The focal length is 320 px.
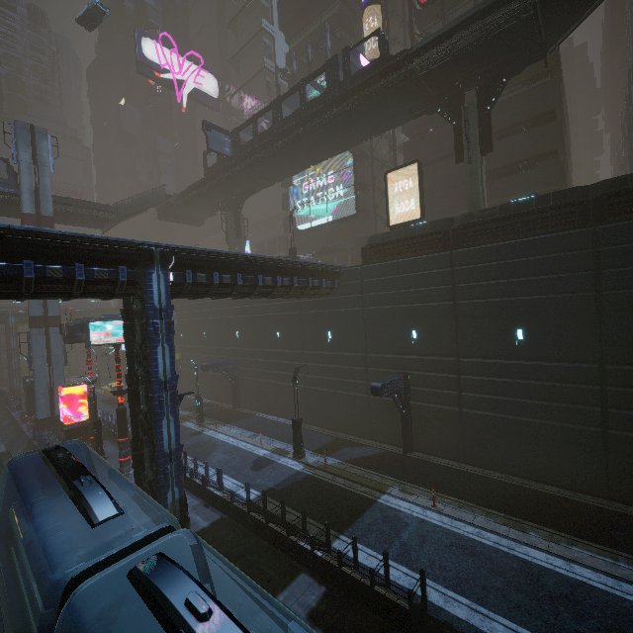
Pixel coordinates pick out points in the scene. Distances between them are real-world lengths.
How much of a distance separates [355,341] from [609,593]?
15596 mm

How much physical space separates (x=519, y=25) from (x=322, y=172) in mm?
22300

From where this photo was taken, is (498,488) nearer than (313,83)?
Yes

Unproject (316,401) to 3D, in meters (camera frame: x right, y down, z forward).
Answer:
(-0.04, 6.69, 25.05)

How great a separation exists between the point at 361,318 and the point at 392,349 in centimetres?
293

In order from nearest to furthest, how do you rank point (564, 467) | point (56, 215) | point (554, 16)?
point (564, 467)
point (554, 16)
point (56, 215)

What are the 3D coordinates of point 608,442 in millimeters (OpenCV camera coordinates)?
(12676, 5469, 13727)

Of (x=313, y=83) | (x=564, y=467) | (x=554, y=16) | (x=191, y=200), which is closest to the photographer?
(x=564, y=467)

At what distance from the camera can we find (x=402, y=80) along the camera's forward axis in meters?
20.0

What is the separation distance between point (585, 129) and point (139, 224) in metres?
102

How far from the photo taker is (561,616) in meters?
8.93

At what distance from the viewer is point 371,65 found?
824 inches

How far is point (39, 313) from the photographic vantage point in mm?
27953

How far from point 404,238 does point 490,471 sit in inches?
550

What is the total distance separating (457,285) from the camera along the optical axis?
17.5 meters

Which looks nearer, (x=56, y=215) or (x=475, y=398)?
(x=475, y=398)

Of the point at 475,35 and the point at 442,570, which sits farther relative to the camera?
the point at 475,35

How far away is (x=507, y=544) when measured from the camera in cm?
1170

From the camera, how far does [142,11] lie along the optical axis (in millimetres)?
67125

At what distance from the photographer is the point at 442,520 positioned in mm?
13195

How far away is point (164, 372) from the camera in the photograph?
43.5ft

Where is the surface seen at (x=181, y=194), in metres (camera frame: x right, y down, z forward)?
(-16.02, -14.50, 37.56)

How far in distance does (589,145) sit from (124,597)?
97607 mm
